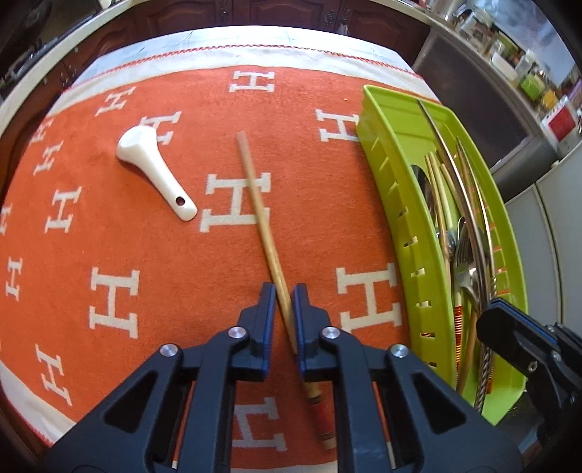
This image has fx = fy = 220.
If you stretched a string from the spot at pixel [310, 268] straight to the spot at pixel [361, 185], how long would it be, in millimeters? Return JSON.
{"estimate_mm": 79}
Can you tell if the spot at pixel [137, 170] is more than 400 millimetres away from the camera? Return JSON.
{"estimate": false}
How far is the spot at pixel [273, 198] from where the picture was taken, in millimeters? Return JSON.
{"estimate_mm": 153}
